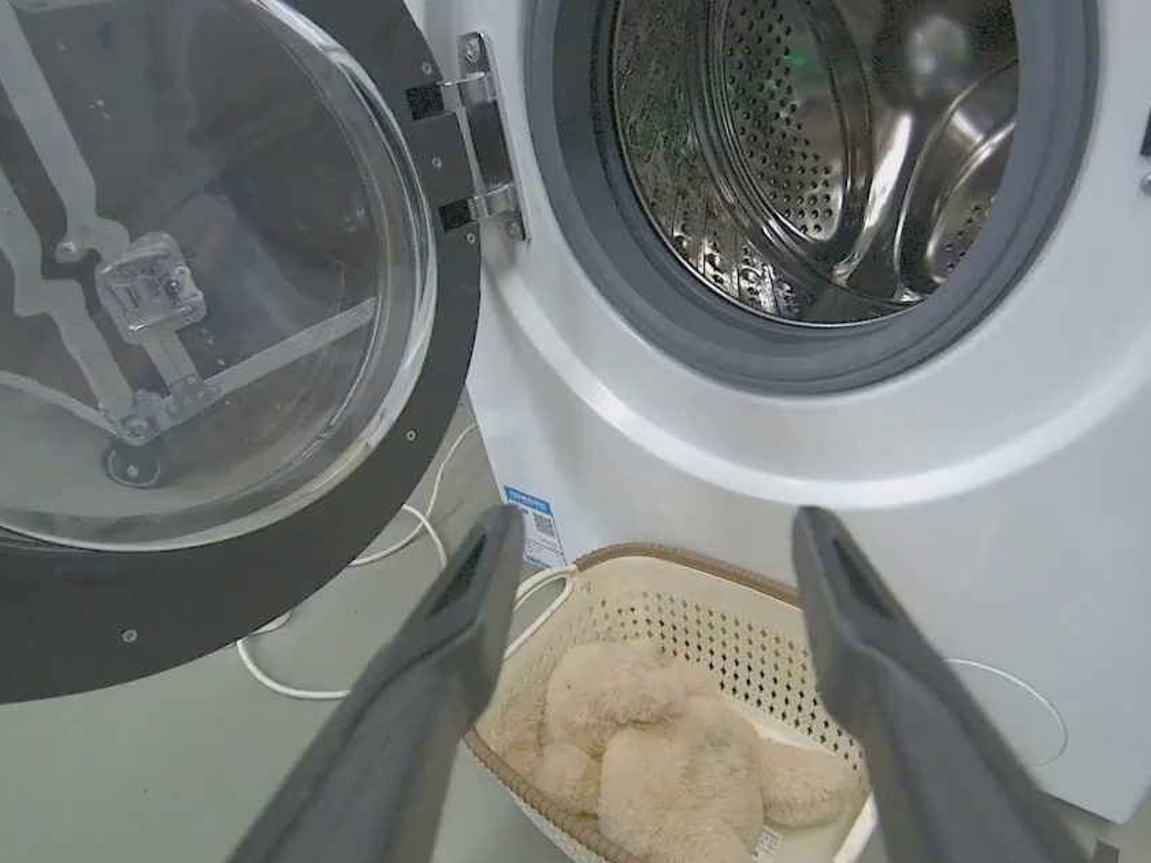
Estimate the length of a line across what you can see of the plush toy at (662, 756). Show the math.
Physical span ~ 19.7 cm
Endpoints: (548, 680), (763, 825)
Span in pixels = sqrt((763 - 548)**2 + (825 - 680)**2) = 259 px
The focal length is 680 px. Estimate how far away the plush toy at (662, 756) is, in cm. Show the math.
Distance from the camera = focal length * physical span / span in pixels = 680 * 19.7 / 259 = 51.7 cm
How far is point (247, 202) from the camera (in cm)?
40.8
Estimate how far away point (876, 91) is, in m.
0.652
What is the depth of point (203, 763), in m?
0.665
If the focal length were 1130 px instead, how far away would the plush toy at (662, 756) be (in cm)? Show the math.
Distance from the camera = focal length * physical span / span in pixels = 1130 * 19.7 / 259 = 85.9 cm
